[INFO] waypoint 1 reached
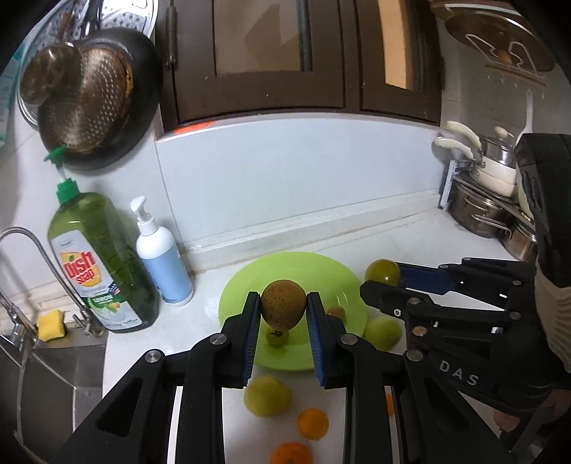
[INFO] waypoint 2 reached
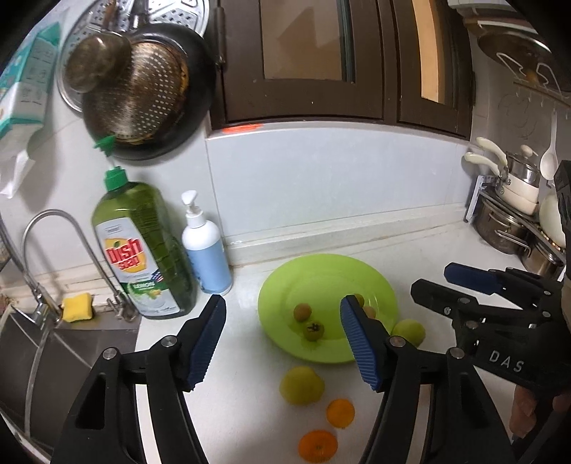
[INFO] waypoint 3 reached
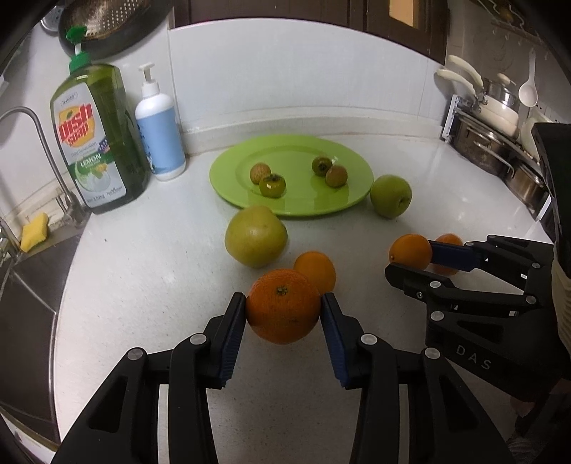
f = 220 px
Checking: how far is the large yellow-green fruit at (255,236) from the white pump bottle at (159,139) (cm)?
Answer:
22.3 cm
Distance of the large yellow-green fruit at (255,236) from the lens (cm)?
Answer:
16.2 cm
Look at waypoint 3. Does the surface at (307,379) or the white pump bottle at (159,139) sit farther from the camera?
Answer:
the white pump bottle at (159,139)
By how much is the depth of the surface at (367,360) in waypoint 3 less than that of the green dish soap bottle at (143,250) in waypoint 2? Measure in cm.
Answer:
17.3 cm
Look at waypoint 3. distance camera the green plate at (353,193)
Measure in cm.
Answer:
24.0 cm
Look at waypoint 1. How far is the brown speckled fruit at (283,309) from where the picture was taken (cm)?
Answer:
10.8 cm
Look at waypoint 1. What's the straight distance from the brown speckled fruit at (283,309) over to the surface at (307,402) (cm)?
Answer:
18.1 cm
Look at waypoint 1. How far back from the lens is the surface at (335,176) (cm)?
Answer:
40.8 cm
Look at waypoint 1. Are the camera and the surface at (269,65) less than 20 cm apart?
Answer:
no
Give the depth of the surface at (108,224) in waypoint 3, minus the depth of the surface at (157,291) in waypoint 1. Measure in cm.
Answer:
-10.2 cm
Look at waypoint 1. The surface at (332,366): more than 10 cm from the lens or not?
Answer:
no
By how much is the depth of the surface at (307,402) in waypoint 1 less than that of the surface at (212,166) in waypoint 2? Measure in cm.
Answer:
12.3 cm
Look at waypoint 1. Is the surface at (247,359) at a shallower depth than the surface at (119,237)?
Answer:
yes
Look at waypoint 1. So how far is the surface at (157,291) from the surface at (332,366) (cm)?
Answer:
36.5 cm
